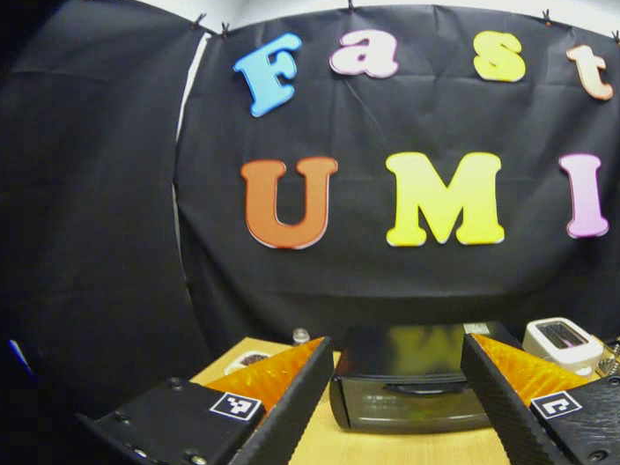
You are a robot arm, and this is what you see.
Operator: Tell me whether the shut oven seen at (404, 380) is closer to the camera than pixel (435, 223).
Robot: yes
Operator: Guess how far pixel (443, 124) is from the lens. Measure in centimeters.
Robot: 71.1 cm
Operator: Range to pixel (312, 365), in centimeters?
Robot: 11.9 cm
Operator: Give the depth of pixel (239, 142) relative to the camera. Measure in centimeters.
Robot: 90.3 cm
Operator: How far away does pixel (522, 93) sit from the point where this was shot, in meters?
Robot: 0.600 m
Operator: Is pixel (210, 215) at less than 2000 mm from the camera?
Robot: yes
